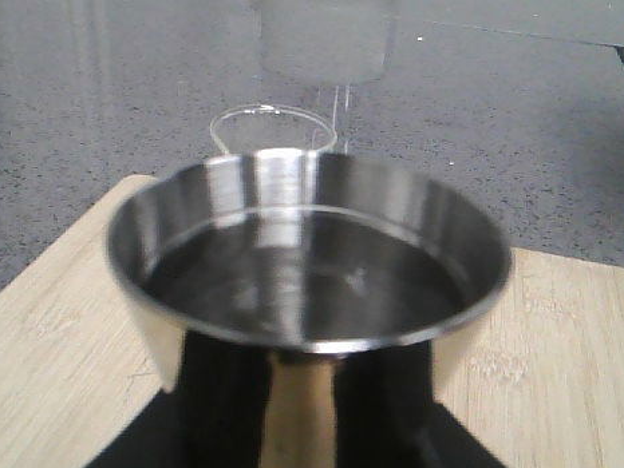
- From the viewpoint of this shot, is the spot at (292, 59) under 1000 mm away?
- Yes.
- checking depth order, the spot at (439, 342) or the spot at (86, 141) nearer the camera?
- the spot at (439, 342)
- What distance separates the spot at (232, 449) from the camera?
- Roughly 73 mm from the viewpoint.
- What depth does the camera see the spot at (477, 42) at?
- Roughly 660 mm.
- How distant is the spot at (439, 342) from the spot at (86, 141)?
- Roughly 385 mm.
- distance camera the spot at (474, 55)
- 621 mm, roughly.
- Tell me how far into the scene the spot at (376, 436) sits, measured from the camera.
- Somewhere near 71 mm.
